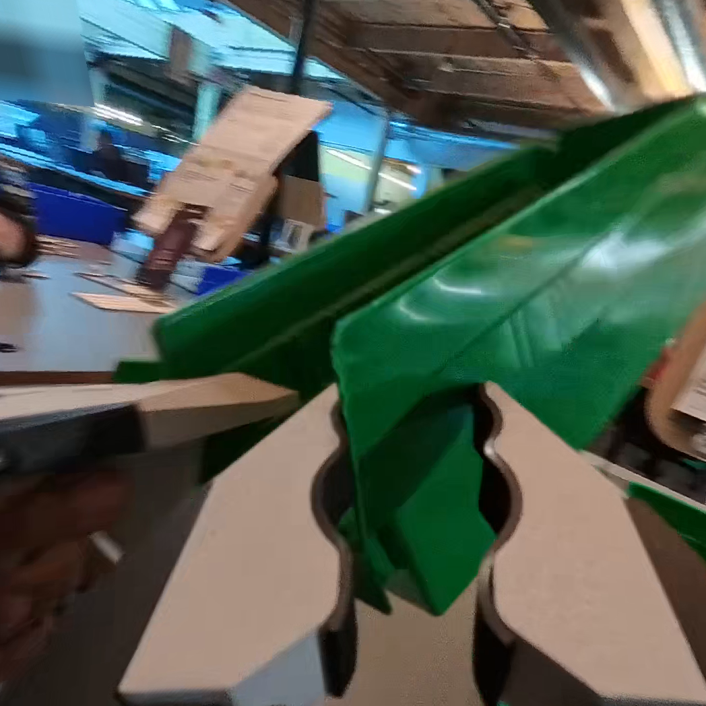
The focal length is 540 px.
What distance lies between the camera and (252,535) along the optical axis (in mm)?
84

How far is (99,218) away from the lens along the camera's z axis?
1.62 meters

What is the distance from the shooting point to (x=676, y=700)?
53mm

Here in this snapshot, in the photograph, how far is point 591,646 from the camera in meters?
0.06

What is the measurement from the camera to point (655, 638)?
0.06m

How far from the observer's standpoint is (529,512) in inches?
3.29

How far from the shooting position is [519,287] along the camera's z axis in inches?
5.97

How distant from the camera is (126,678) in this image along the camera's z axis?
6.3 centimetres
